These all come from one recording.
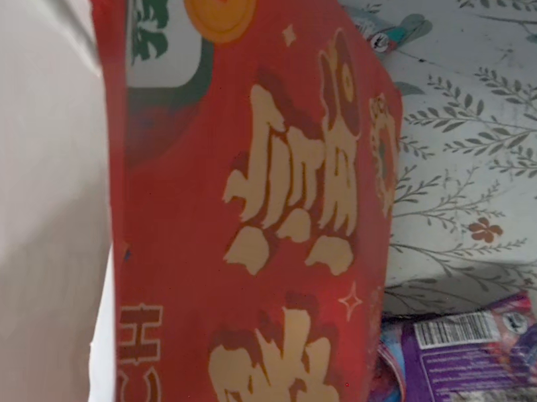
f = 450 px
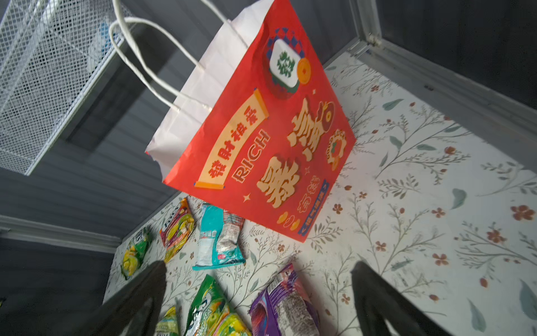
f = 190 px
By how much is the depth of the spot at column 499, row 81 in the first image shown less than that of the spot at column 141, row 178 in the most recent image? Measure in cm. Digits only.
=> 30.1
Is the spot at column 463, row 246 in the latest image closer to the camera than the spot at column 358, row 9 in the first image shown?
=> yes
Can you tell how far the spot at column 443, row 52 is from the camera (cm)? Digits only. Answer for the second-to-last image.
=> 35.4
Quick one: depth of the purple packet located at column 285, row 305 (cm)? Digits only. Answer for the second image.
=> 27.6
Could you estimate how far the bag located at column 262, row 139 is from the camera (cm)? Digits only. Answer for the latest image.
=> 20.9
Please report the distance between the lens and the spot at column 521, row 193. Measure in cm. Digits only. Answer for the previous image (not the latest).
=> 33.0
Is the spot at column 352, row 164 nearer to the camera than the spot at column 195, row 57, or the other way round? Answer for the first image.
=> spot at column 195, row 57
